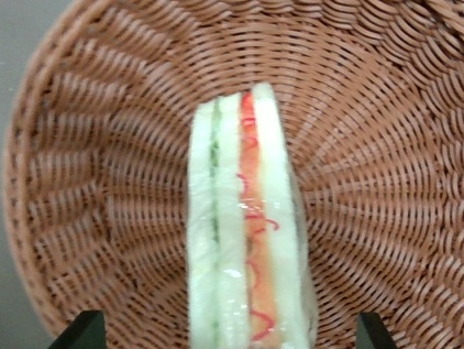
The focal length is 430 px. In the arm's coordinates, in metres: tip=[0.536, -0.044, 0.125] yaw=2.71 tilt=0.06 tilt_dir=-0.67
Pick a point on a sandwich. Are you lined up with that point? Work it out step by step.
Sandwich: at (244, 254)
Spot straight below the gripper: (235, 312)
Offset right in the picture ~ 0.003 m
Offset up in the picture ~ 0.018 m
Picture right, in the arm's axes = (cos(yaw), sin(yaw)) = (cos(2.71), sin(2.71)) = (-0.908, 0.418)
Picture up, in the arm's axes = (-sin(yaw), cos(yaw)) = (-0.418, -0.908)
Move = offset right * picture right + offset up * picture up = 0.003 * (-0.908, 0.418) + 0.018 * (-0.418, -0.908) = (-0.010, -0.015) m
New position = tip + move = (0.536, -0.044) + (-0.010, -0.015) = (0.526, -0.059) m
Distance to move = sqrt((-0.010)**2 + (-0.015)**2) = 0.018 m
Lined up (within 0.02 m)? 0.018 < 0.02, so yes
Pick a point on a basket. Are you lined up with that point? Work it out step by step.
Basket: at (439, 77)
Spot straight below the gripper: (235, 312)
Offset right in the picture ~ 0.105 m
Offset up in the picture ~ 0.097 m
Picture right, in the arm's axes = (cos(yaw), sin(yaw)) = (cos(2.71), sin(2.71)) = (-0.908, 0.418)
Picture up, in the arm's axes = (-sin(yaw), cos(yaw)) = (-0.418, -0.908)
Move = offset right * picture right + offset up * picture up = 0.105 * (-0.908, 0.418) + 0.097 * (-0.418, -0.908) = (-0.136, -0.044) m
New position = tip + move = (0.536, -0.044) + (-0.136, -0.044) = (0.400, -0.088) m
Distance to move = sqrt((-0.136)**2 + (-0.044)**2) = 0.143 m
Lined up (within 0.02 m)? 0.143 >= 0.02, so no
